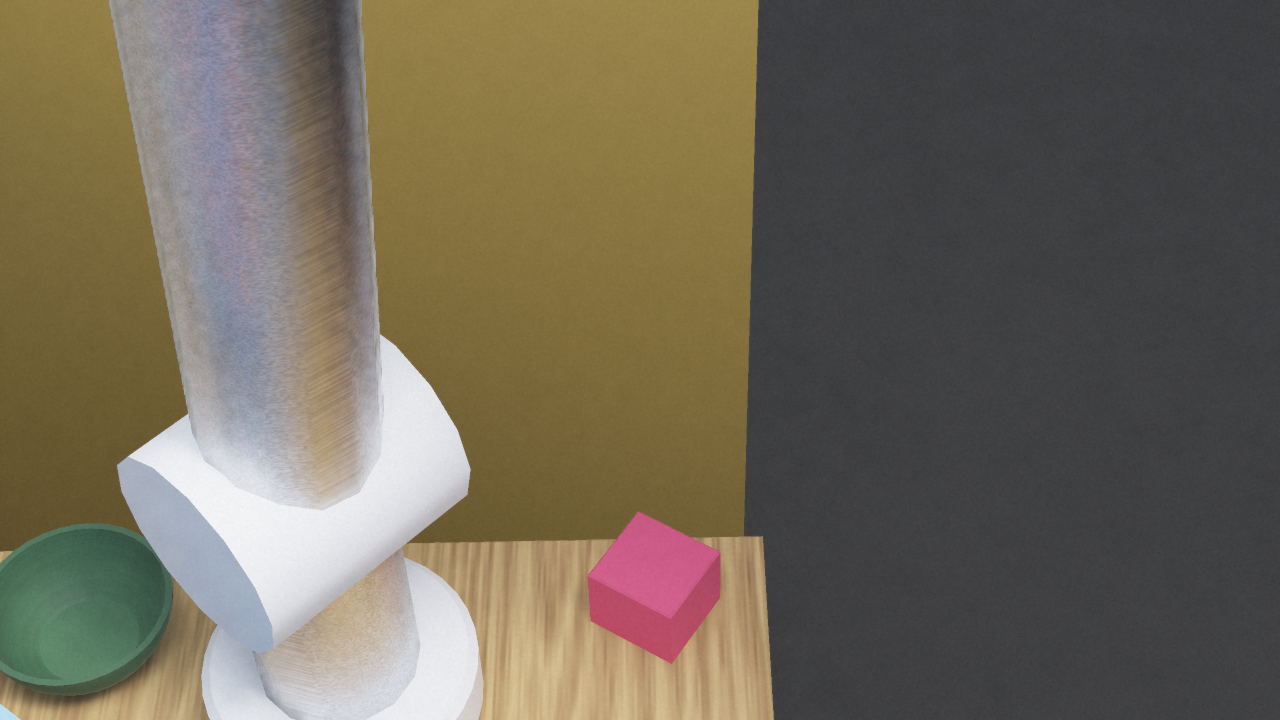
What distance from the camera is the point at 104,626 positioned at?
2.996 feet

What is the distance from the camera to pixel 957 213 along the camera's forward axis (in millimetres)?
2301

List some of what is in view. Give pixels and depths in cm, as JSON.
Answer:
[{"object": "block", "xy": [654, 586], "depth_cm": 88.1}]

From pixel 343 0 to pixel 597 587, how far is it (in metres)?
0.40

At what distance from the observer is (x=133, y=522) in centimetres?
142.4

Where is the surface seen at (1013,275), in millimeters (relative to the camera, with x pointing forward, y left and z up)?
(2235, -413, 93)

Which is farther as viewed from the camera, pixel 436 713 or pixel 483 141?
pixel 483 141

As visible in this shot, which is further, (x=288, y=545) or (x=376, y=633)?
(x=376, y=633)

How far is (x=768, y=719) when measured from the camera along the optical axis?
2.882 feet

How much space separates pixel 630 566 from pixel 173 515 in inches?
8.93

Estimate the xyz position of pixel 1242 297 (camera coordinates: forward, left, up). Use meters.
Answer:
(2.206, -0.657, 0.068)

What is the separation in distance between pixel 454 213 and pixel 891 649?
0.88m

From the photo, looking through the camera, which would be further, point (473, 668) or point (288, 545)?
point (473, 668)

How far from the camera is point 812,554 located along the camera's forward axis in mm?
1992

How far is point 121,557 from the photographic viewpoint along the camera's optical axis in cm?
91.9

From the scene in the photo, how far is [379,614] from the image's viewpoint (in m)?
0.80

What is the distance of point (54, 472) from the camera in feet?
4.53

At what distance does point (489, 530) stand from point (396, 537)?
67.5 centimetres
